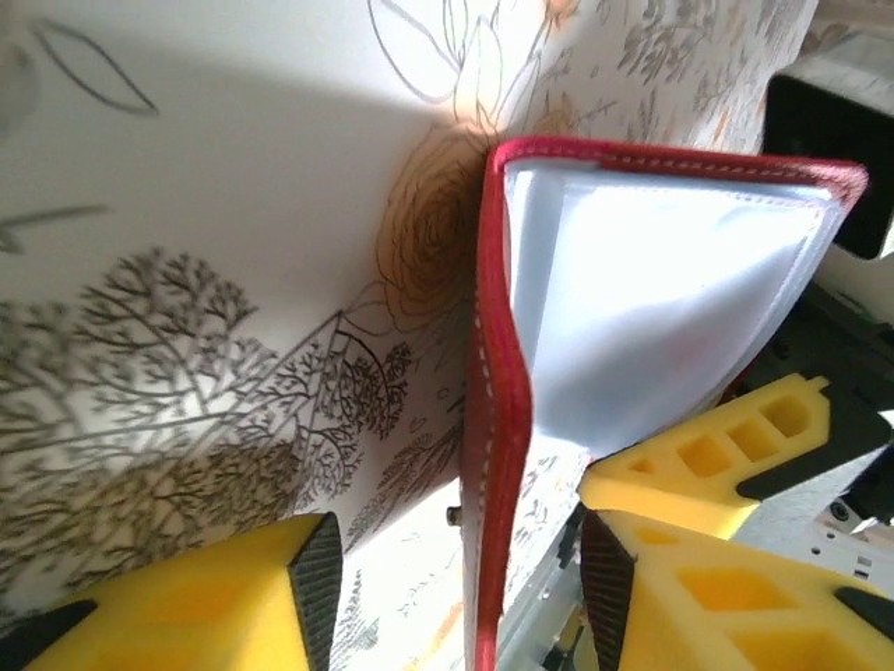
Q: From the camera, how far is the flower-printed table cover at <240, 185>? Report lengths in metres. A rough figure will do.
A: Around 0.06 meters.
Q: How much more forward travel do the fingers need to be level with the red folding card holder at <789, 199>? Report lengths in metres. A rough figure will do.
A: Around 0.04 meters.
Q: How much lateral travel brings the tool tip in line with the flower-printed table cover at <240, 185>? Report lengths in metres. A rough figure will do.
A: 0.03 meters left.
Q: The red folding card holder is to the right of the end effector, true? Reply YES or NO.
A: YES.
